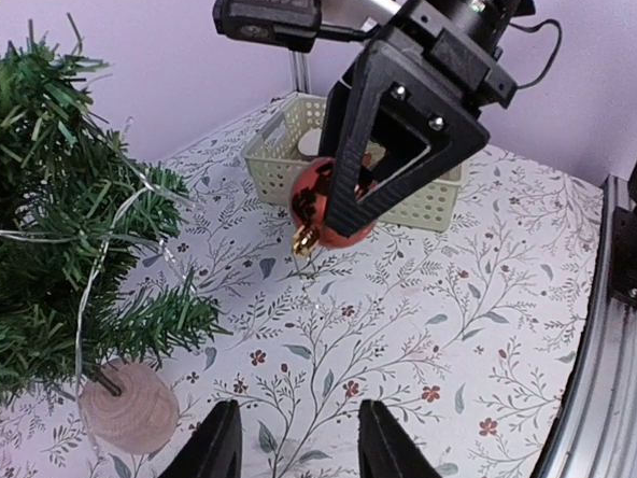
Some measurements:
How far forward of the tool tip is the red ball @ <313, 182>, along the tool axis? 10.6 centimeters
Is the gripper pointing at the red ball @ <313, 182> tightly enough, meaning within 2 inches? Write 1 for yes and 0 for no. 1
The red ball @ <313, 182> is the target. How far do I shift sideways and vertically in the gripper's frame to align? 0.6 centimeters to the right and 3.3 centimeters up
